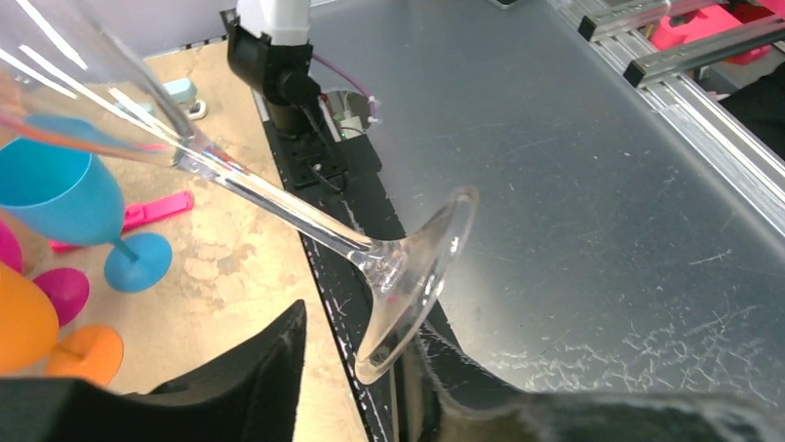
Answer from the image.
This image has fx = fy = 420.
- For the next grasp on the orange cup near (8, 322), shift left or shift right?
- Easy: left.
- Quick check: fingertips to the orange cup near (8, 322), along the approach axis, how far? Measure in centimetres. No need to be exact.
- Approx. 7 centimetres.
